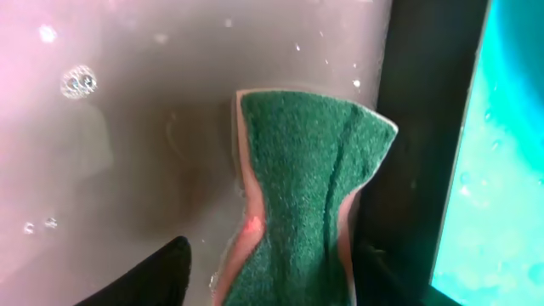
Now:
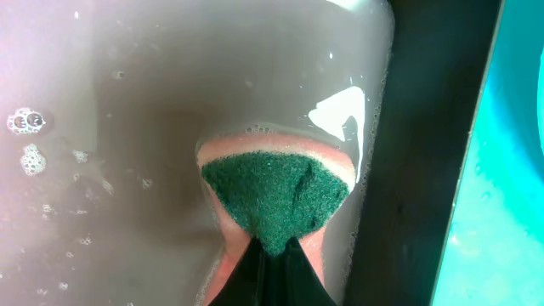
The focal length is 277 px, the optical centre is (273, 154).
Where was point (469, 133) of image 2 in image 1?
[477, 52]
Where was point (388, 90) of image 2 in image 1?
[393, 33]
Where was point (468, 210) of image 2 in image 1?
[478, 159]
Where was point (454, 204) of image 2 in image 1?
[462, 128]
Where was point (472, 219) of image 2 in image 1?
[482, 169]
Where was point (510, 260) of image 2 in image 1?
[522, 211]
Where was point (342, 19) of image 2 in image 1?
out of view
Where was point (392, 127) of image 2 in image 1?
[397, 69]
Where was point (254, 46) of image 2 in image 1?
out of view
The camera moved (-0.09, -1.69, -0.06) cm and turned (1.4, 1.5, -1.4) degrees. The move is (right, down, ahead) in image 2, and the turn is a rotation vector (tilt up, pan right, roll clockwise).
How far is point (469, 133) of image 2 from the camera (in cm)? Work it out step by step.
In image 1: (477, 52)
Lens distortion: small
Without the rotation = (477, 52) rotated by (-1.4, -1.5, 1.4) degrees = (467, 66)
Shift in y = 66 - 133 = -67 px
Pixels from centre = 66 - 154 = -88 px
Depth = (focal length * move down - pixels from centre * move ahead) / shift = (277 * (-1.69) - (-88) * (-0.06)) / (-67) = (-468.13 - 5.28) / (-67) = -473.41 / (-67) = 7.1 cm
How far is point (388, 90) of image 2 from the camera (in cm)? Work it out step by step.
In image 1: (393, 33)
Lens distortion: small
Without the rotation = (393, 33) rotated by (-1.4, -1.5, 1.4) degrees = (386, 45)
Shift in y = 45 - 90 = -45 px
Pixels from centre = 45 - 154 = -109 px
Depth = (focal length * move down - pixels from centre * move ahead) / shift = (277 * (-1.69) - (-109) * (-0.06)) / (-45) = (-468.13 - 6.54) / (-45) = -474.67 / (-45) = 10.5 cm
